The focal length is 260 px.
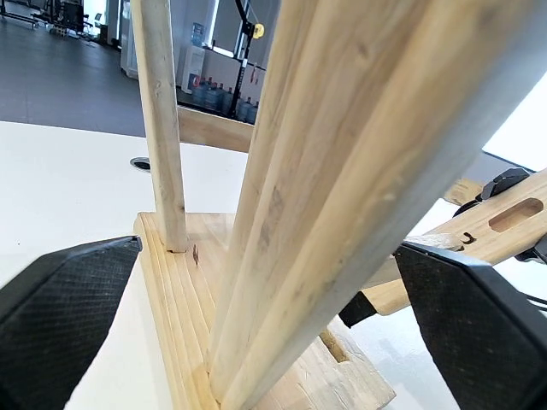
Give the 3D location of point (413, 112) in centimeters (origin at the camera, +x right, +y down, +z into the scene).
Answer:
(2.6, -2.1, 4.9)

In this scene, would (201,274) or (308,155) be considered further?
(201,274)

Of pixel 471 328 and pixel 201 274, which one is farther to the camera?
pixel 201 274

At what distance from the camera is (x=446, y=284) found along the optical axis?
2.72 inches

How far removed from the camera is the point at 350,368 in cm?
18.3

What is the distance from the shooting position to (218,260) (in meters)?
0.243

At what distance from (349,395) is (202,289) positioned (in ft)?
0.415

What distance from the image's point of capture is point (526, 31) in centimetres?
4.3

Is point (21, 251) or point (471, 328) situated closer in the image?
point (471, 328)

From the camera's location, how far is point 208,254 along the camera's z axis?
9.76 inches

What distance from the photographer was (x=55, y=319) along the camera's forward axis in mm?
61

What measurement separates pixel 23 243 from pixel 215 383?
8.29 inches

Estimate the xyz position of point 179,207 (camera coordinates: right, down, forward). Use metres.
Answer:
(-0.078, -0.014, 0.216)

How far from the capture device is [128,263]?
0.289ft

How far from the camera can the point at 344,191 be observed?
0.208 feet

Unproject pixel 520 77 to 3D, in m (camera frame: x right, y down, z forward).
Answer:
(0.044, -0.026, 0.045)

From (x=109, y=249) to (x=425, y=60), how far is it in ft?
0.297

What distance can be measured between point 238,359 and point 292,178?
0.081 metres

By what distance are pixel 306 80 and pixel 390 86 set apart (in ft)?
0.059

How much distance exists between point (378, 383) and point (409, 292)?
0.138 metres

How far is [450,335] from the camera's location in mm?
67
